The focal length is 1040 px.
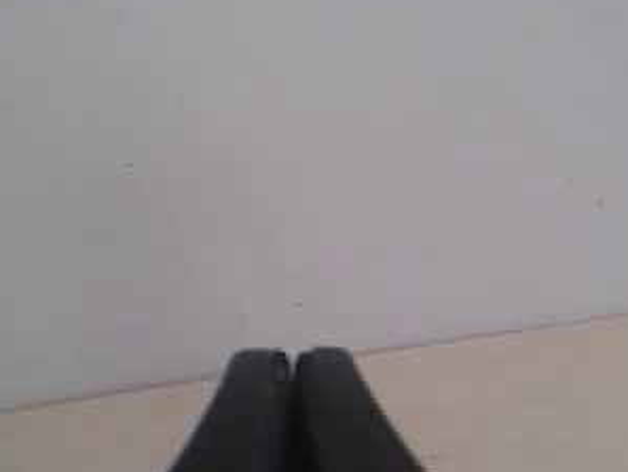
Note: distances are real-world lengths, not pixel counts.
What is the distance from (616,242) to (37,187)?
37.5 cm

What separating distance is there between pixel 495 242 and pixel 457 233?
2.5 centimetres

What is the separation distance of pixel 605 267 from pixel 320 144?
199 millimetres

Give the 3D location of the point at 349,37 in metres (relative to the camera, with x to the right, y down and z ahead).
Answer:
(0.022, -0.121, 0.626)

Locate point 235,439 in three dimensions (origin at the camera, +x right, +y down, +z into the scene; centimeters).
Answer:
(-0.7, 1.8, 9.6)

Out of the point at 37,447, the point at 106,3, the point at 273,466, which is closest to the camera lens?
the point at 273,466

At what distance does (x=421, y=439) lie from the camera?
1.982 feet

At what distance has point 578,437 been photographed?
0.576 metres

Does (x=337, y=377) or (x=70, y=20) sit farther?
(x=70, y=20)

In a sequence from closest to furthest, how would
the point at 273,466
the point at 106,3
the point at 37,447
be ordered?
the point at 273,466 < the point at 106,3 < the point at 37,447

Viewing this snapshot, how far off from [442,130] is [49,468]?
32.3 centimetres

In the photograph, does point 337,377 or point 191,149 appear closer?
point 337,377

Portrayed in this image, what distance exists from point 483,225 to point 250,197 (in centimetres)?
15.0

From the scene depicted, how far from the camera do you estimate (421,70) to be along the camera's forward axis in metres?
0.632

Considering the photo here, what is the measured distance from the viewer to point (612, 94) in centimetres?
63.1

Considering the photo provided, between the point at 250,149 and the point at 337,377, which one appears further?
the point at 250,149

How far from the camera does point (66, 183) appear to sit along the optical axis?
0.679 metres

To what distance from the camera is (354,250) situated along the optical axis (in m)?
0.686

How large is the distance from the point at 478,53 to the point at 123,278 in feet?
0.913

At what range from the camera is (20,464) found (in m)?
0.679

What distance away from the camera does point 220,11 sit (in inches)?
24.59

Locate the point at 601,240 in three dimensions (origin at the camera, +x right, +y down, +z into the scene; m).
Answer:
(0.182, 0.002, 0.671)

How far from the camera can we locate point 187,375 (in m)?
0.732
